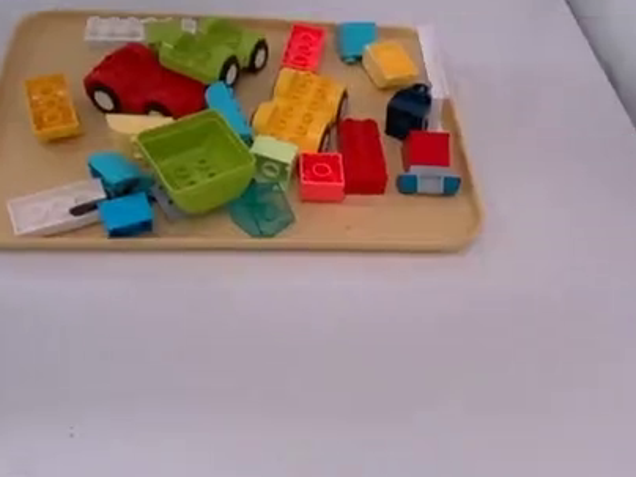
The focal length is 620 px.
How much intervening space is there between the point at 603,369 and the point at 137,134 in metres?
0.360

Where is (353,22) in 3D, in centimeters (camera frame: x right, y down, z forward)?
(3.4, -20.1, 59.6)

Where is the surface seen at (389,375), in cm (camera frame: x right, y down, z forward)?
(4.7, 8.9, 39.4)

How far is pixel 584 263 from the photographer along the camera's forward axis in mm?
469

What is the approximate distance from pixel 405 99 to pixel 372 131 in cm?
4.0

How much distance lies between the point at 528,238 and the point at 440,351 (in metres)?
0.133

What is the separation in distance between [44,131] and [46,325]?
0.157 m

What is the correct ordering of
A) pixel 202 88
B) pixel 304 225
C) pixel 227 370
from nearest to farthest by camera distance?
pixel 227 370 < pixel 304 225 < pixel 202 88

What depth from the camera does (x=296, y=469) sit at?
35.0 cm

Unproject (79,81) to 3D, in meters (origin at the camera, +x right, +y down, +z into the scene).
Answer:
(-0.200, -0.132, 0.539)

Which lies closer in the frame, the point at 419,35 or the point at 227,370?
the point at 227,370

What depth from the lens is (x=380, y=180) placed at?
0.476 meters

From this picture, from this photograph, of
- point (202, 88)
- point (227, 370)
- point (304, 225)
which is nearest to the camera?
point (227, 370)

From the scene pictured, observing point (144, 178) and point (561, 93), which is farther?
point (561, 93)

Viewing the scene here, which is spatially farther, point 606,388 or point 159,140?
point 159,140

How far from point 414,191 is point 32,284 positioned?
28.4 centimetres

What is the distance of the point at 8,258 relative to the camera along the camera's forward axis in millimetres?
426

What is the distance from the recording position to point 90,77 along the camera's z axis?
50.0 centimetres

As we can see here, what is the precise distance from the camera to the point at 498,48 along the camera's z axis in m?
0.637

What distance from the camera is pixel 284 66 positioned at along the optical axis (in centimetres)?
55.9

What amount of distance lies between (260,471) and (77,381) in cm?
12.5

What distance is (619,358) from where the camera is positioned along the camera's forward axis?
0.418 m

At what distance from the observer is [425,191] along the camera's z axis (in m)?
0.488
